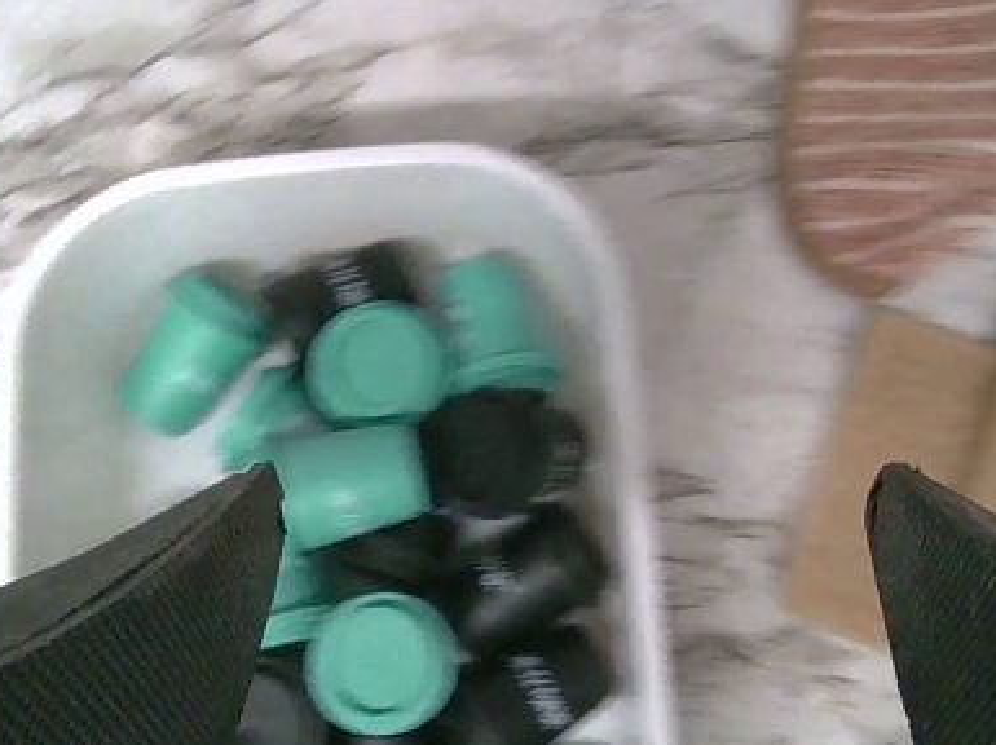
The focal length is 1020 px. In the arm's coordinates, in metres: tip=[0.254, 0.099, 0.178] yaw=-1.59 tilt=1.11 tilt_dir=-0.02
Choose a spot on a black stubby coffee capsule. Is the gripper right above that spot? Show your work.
Black stubby coffee capsule: pixel (523, 578)
Where the gripper would land: (582, 556)
Gap right in the picture ≈ -0.016 m
Gap up in the picture ≈ -0.005 m
Picture right, in the arm's axes = (cos(yaw), sin(yaw)) = (cos(-1.59), sin(-1.59)) = (-0.019, -1.000)
Picture up, in the arm's axes = (-sin(yaw), cos(yaw)) = (1.000, -0.019)
Move = gap right × picture right + gap up × picture up = -0.016 × (-0.019, -1.000) + (-0.005) × (1.000, -0.019) = (-0.005, 0.016) m
New position = tip + move = (0.254, 0.099) + (-0.005, 0.016) = (0.249, 0.115) m
Length of the move = √((-0.005)² + 0.016²) = 0.017 m
Lined up (within 0.02 m)? 0.017 < 0.02, so yes
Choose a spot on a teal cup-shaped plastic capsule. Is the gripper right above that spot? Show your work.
Teal cup-shaped plastic capsule: pixel (208, 332)
Where the gripper would land: (582, 556)
Gap right in the picture ≈ -0.107 m
Gap up in the picture ≈ 0.064 m
Picture right, in the arm's axes = (cos(yaw), sin(yaw)) = (cos(-1.59), sin(-1.59)) = (-0.019, -1.000)
Picture up, in the arm's axes = (-sin(yaw), cos(yaw)) = (1.000, -0.019)
Move = gap right × picture right + gap up × picture up = -0.107 × (-0.019, -1.000) + 0.064 × (1.000, -0.019) = (0.066, 0.106) m
New position = tip + move = (0.254, 0.099) + (0.066, 0.106) = (0.320, 0.205) m
Length of the move = √(0.066² + 0.106²) = 0.125 m
Lined up (within 0.02 m)? 0.125 ≥ 0.02, so no
